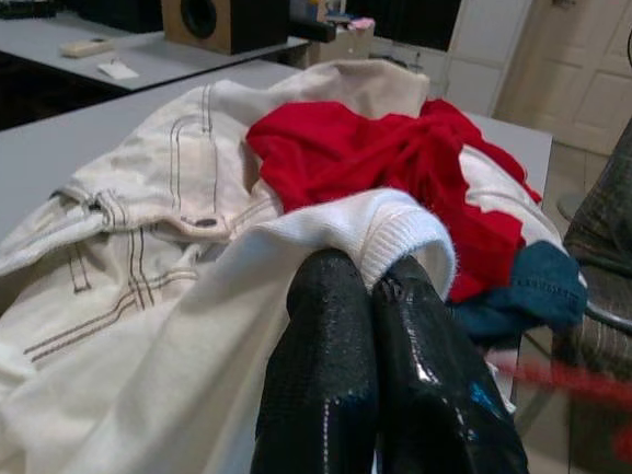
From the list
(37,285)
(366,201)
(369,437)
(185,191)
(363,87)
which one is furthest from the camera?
(363,87)

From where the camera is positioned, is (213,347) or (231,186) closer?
(213,347)

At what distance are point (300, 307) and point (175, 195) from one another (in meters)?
0.315

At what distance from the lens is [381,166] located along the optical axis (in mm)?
371

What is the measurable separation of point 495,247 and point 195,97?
32.5 centimetres

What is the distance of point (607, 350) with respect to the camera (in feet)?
2.836

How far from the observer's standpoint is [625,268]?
0.977 m

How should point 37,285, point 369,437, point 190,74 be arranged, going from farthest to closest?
point 190,74
point 37,285
point 369,437

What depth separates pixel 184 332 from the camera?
0.122 meters

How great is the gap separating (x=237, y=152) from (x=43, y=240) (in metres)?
0.197

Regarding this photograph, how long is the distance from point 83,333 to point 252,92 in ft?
0.952

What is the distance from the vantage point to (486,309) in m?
0.349

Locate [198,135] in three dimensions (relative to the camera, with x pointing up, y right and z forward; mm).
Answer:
(99, -114, 432)

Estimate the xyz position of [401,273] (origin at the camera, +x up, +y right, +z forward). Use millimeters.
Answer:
(-7, 15, 79)

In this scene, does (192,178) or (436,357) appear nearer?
(436,357)

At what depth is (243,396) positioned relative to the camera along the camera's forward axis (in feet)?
0.342

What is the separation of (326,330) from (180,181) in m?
0.339

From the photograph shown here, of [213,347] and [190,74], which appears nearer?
[213,347]

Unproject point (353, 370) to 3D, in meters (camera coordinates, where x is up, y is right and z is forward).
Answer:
(-0.018, 0.005, 0.061)

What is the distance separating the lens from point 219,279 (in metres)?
0.117

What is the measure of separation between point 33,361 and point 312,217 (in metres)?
0.238

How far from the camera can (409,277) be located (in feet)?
0.256

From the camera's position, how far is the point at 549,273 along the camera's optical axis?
366 millimetres
